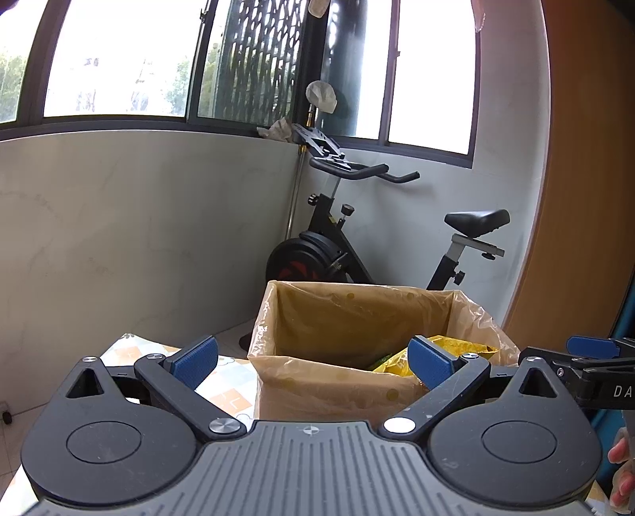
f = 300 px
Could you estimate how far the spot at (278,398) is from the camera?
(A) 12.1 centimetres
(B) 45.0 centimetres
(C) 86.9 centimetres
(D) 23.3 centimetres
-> D
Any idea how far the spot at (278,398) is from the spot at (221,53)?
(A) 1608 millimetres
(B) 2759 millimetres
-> A
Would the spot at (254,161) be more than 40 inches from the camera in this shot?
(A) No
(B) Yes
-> B
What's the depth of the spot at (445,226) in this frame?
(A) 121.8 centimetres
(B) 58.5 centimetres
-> A
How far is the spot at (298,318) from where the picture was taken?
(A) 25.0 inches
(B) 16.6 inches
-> B
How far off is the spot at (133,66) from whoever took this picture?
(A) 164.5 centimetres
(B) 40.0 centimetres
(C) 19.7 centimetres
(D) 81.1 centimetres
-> D
